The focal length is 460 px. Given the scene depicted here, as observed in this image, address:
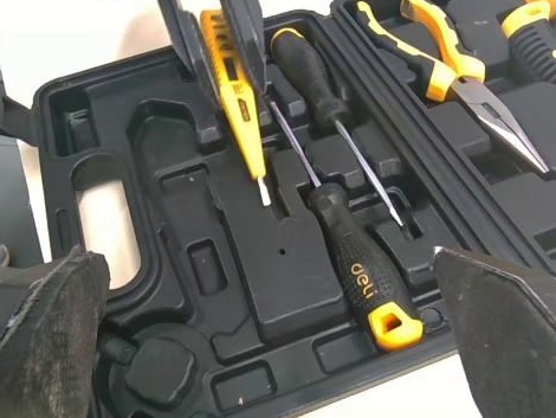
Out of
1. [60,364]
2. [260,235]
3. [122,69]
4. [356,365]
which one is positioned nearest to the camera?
[60,364]

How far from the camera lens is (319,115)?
0.865 feet

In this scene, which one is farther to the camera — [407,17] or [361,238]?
[407,17]

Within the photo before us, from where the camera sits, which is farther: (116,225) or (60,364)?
(116,225)

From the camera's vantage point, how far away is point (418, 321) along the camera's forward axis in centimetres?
19.4

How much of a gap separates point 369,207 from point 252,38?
0.104 m

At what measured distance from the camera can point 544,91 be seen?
0.261 metres

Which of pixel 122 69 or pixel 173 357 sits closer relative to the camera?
pixel 173 357

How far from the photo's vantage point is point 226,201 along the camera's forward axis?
0.233m

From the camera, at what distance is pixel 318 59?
28.5cm

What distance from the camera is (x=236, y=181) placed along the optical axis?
241 mm

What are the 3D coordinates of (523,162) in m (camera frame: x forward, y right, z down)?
(0.237, 0.119, -0.022)

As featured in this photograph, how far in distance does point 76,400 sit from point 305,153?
190 mm

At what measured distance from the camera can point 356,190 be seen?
0.782 feet

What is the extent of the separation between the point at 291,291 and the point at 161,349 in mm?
61

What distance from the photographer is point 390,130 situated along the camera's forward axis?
0.822 ft

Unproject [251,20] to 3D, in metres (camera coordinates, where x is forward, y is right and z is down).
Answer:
(0.242, -0.014, -0.097)

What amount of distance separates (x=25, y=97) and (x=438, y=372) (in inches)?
11.91

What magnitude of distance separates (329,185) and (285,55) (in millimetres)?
100

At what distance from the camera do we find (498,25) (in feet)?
0.968

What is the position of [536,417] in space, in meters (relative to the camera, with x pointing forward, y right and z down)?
(0.071, 0.038, 0.031)

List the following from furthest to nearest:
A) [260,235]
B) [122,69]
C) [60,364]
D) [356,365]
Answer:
[122,69], [260,235], [356,365], [60,364]

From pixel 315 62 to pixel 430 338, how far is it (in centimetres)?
17.0
